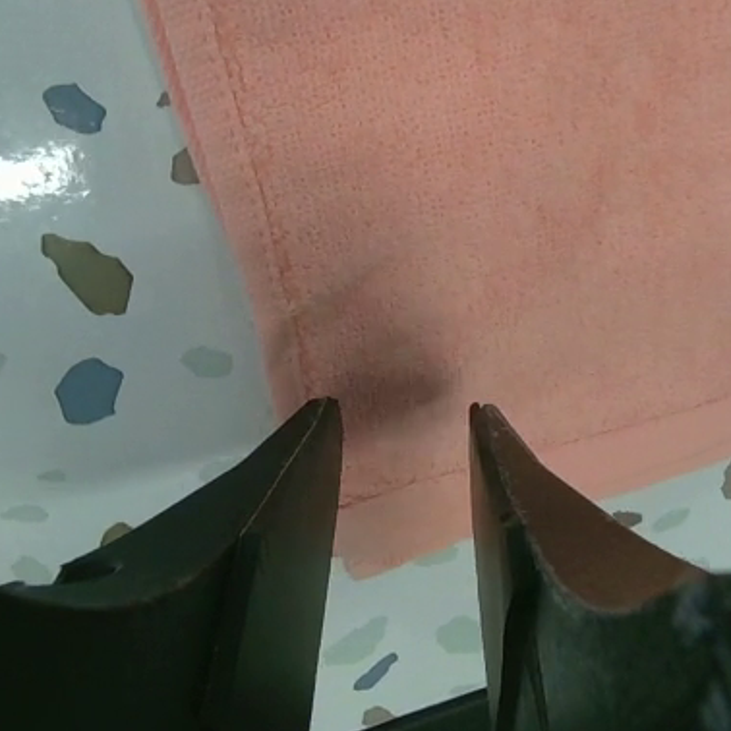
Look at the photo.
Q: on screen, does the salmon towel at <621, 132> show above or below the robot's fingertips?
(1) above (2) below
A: 1
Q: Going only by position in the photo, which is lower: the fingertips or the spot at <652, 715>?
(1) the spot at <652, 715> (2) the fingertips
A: 1
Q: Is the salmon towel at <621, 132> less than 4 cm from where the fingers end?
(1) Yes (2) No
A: 2
